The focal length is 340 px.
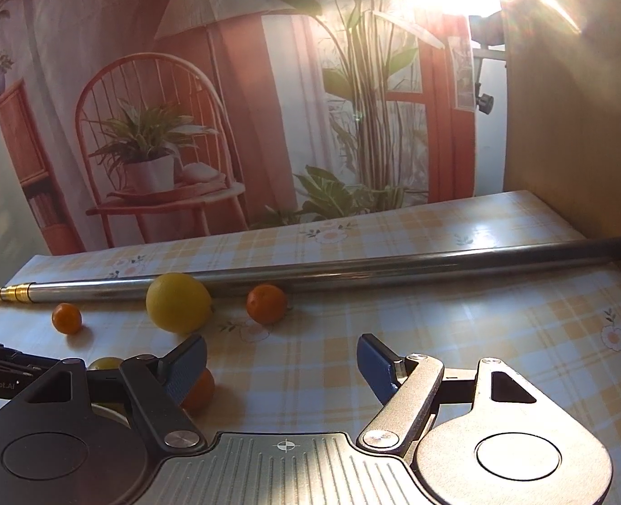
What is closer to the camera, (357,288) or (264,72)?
(357,288)

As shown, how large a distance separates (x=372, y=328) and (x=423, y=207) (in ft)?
0.785

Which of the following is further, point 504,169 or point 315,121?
point 315,121

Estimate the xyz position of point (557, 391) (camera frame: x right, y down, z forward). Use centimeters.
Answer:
(18.1, 9.7, 18.1)

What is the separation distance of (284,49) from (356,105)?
0.562 ft

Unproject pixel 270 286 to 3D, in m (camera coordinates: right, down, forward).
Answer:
(-0.034, 0.029, 0.292)

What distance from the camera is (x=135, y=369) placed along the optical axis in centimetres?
7.7

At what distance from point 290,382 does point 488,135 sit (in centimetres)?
71.6

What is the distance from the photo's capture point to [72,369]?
0.225ft

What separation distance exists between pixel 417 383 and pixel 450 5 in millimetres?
656

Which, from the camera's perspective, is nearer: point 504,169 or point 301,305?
point 301,305

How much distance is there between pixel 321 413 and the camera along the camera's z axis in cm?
21.0

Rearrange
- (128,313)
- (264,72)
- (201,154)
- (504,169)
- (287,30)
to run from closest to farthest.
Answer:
(128,313) < (504,169) < (287,30) < (264,72) < (201,154)

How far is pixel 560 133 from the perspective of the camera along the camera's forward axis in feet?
1.200

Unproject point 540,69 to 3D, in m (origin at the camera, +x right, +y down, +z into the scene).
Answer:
(0.332, -0.258, 0.344)

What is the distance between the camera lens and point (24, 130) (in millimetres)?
637

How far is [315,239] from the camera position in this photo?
0.411 m

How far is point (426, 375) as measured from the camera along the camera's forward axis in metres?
0.088

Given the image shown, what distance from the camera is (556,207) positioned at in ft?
1.371

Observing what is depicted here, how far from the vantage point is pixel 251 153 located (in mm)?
677

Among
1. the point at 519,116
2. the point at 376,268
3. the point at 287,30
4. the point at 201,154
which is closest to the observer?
the point at 376,268

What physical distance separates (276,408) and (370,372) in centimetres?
12.8

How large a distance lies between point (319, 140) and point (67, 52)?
64.1 cm
